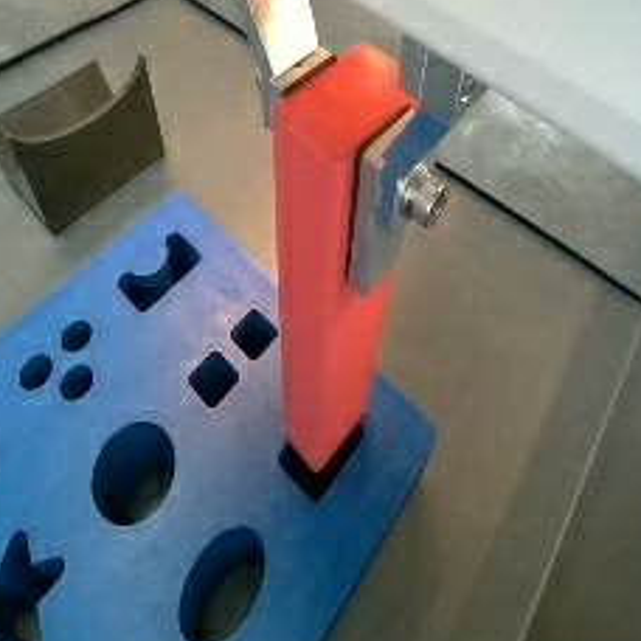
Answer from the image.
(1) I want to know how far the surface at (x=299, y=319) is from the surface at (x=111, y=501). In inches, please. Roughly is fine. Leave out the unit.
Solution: 6
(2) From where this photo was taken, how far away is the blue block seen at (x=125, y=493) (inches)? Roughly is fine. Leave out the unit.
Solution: 10
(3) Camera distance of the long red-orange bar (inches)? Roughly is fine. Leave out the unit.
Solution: 6
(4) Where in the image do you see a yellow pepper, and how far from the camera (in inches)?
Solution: yellow pepper not found
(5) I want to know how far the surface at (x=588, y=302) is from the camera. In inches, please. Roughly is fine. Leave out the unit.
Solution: 14
